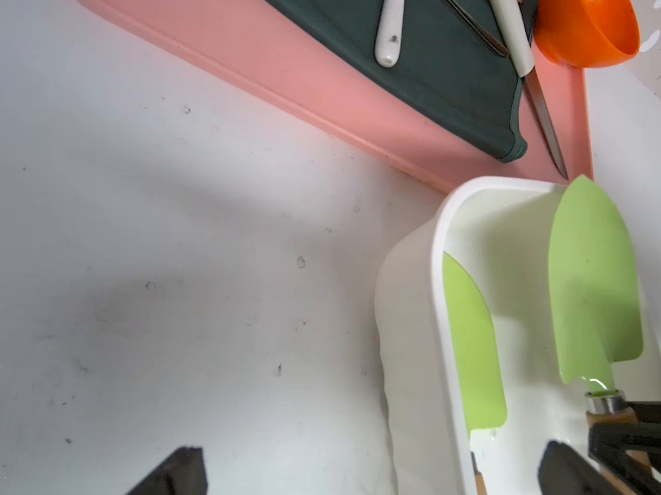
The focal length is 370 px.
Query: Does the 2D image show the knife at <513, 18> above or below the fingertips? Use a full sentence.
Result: The knife at <513, 18> appears above the fingertips in the 2D image.
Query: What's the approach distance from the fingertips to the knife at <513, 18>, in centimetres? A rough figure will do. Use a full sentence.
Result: Only counting the approach direction, the knife at <513, 18> is forward of the fingertip plane by 29 centimetres.
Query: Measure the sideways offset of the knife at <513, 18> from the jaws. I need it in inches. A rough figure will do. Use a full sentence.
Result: Measured sideways from the fingers, the position of the knife at <513, 18> is 5 inches right.
